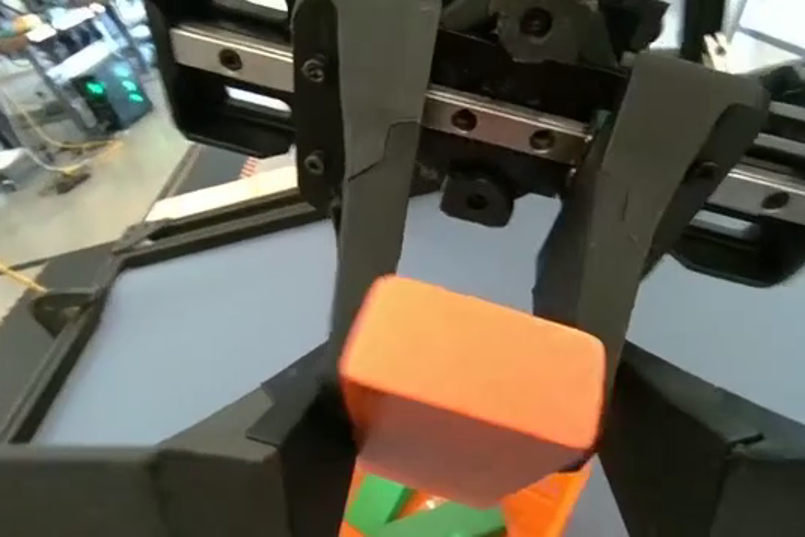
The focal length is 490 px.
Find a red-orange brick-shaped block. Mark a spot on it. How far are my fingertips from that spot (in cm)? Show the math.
Where the fingertips would meet: pixel (469, 355), depth ≈ 11.0 cm
Red-orange brick-shaped block: pixel (472, 379), depth ≈ 6.3 cm
Forward = object depth - fingertip depth = 6.3 - 11.0 = -4.7 cm
Right of the fingertips ≈ -0.4 cm
Down from the fingertips ≈ -0.5 cm
Total distance = √(forward² + right² + down²) = √((-4.7)² + (-0.4)² + (-0.5)²) = 4.7 cm
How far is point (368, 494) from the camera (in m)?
0.303
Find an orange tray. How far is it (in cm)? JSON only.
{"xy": [538, 507], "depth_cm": 28.3}
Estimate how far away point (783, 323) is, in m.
0.351
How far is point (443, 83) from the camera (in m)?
0.114
